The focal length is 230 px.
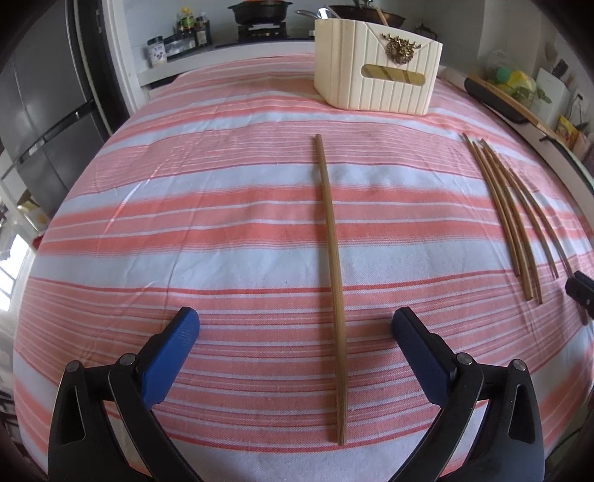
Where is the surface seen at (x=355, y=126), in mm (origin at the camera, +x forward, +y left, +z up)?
(220, -66, 130)

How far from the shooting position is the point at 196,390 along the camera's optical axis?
8.6 cm

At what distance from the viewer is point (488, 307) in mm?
104

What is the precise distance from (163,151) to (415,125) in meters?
0.30

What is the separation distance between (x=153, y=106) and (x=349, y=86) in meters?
0.35

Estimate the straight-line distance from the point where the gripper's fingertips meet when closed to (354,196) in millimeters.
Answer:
86

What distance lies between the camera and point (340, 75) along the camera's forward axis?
0.715 feet

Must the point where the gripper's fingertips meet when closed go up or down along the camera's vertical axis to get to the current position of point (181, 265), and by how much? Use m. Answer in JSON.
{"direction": "up", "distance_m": 0.023}

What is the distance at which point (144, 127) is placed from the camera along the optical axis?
0.25 m

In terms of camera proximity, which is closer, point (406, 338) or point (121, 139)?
point (406, 338)

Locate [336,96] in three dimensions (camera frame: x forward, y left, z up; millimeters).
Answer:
(243, -52, 189)

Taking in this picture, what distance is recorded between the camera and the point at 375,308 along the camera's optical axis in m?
0.11

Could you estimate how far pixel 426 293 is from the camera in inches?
4.47

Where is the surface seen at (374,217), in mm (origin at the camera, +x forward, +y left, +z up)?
(146, -52, 18)

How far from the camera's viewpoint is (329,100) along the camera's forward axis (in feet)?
0.84

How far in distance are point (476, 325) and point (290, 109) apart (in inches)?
11.04

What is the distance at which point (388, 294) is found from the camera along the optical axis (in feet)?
0.38

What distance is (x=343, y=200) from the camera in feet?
0.51

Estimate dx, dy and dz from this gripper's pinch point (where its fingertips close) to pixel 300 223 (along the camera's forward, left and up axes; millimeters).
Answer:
(13, -3, 49)

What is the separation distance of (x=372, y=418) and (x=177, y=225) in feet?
0.54

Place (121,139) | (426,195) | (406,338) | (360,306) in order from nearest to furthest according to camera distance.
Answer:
(406,338), (360,306), (426,195), (121,139)

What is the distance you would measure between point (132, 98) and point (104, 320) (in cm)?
73.3

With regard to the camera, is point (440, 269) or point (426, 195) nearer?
point (440, 269)

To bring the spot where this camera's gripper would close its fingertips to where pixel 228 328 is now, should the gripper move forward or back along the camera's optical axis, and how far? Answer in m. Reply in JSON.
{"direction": "back", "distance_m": 0.025}

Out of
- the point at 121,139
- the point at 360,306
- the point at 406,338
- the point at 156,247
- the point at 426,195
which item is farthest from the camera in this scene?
the point at 121,139

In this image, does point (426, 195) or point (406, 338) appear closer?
point (406, 338)

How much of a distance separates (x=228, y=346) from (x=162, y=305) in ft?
0.15
